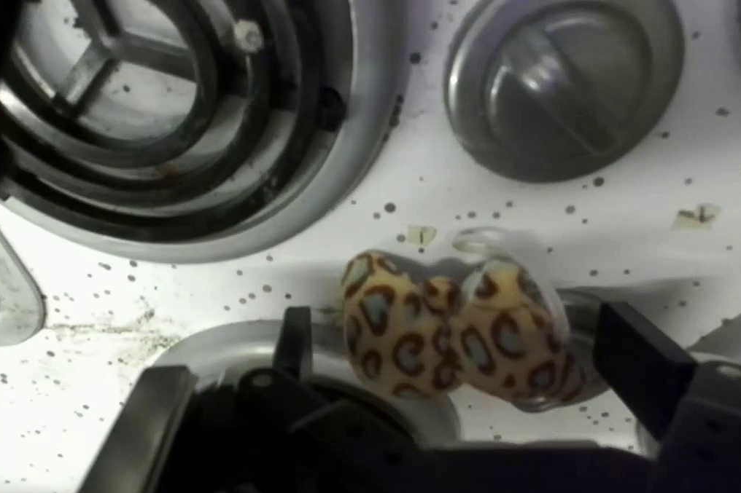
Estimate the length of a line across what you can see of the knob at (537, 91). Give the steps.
Actual span: about 5.1 cm
Endpoints: (445, 91), (675, 91)
Apparent span = 675 - 445 = 230 px
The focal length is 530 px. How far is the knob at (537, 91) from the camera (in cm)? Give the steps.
Depth = focal length * actual span / apparent span = 530 * 5.1 / 230 = 11.8 cm
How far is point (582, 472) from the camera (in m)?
0.084
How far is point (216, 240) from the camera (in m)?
0.157
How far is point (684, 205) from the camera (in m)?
0.143
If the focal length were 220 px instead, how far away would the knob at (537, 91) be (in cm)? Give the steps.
Depth = focal length * actual span / apparent span = 220 * 5.1 / 230 = 4.9 cm
